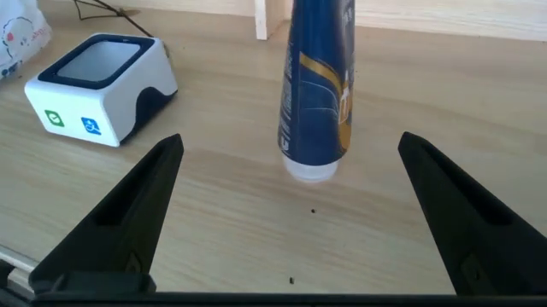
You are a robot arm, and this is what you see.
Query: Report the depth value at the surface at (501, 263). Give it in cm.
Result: 6.8 cm.
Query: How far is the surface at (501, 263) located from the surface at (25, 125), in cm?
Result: 39.3 cm.
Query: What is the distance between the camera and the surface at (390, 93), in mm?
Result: 301 mm.
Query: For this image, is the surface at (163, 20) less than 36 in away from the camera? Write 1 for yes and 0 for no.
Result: 1
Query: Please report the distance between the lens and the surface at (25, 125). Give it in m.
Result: 0.292 m.
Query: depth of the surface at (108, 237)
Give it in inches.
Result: 2.7 in.
